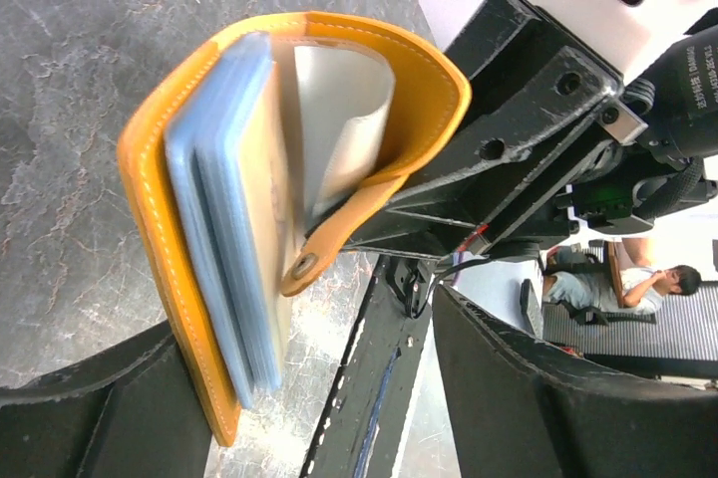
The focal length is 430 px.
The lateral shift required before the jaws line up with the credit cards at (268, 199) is 12 millimeters to the left.
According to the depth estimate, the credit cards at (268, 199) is 90 millimeters from the camera.
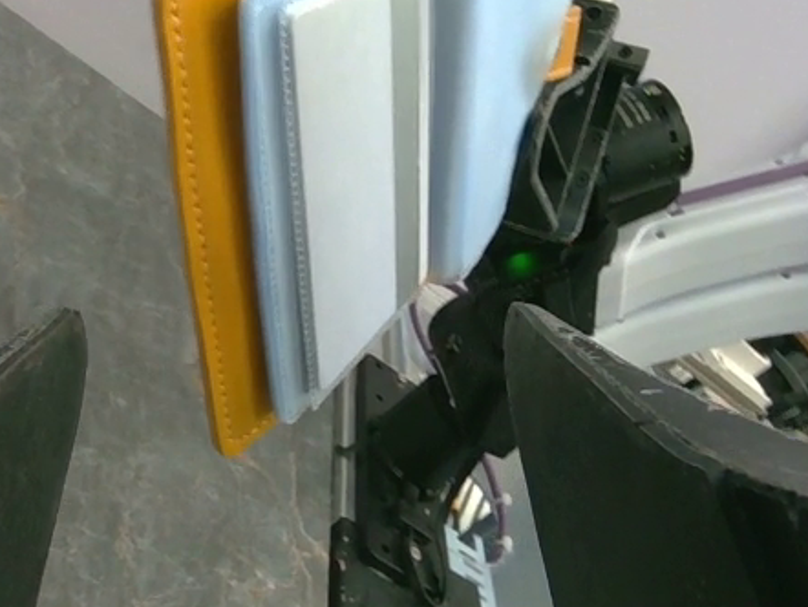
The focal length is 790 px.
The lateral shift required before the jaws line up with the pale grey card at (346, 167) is 11 millimeters to the right.
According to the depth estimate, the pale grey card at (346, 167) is 165 millimeters from the camera.
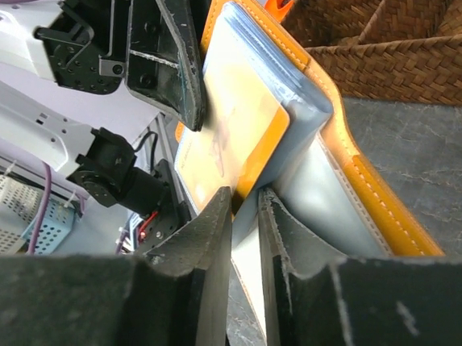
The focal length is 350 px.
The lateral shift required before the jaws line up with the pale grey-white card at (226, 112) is 7 millimeters to the left.
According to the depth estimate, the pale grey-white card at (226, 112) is 147 millimeters from the camera.
